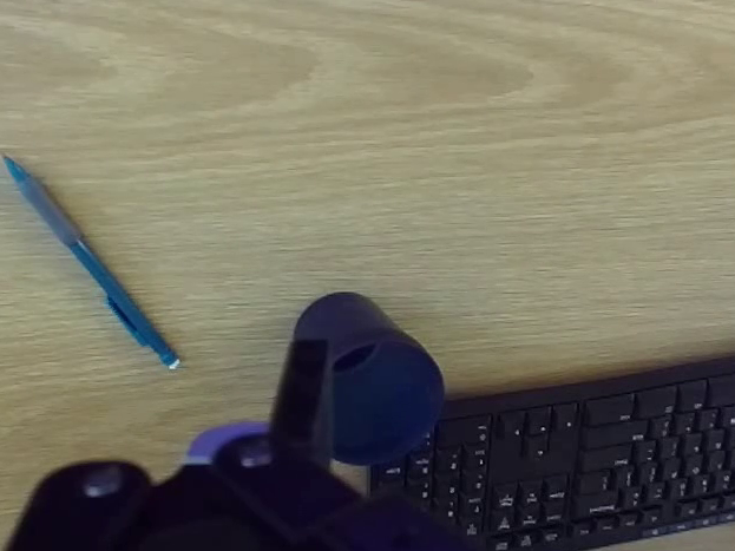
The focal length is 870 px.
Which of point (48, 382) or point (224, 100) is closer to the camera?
point (224, 100)

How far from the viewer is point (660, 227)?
54.0 centimetres

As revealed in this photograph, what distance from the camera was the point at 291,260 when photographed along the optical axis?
1.612ft

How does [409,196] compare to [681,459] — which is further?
[681,459]

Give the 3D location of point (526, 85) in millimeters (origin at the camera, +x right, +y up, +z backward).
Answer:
(90, 107, -482)

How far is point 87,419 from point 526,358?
26.9 centimetres

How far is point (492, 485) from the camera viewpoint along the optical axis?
56.0cm

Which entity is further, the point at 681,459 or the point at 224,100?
the point at 681,459

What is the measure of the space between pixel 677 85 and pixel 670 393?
20.4cm

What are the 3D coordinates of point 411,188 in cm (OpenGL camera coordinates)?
(2.5, 5.0, -49.0)

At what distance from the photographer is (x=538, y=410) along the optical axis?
0.548m

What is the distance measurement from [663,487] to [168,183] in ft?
1.298

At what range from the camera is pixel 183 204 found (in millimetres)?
463

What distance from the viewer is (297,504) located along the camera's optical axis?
0.345 feet

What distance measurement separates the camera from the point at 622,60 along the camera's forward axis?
489 mm

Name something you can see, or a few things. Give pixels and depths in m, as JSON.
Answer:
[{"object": "pen", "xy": [92, 262], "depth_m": 0.455}]

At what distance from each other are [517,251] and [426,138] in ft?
0.312

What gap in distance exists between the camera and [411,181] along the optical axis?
1.602 ft
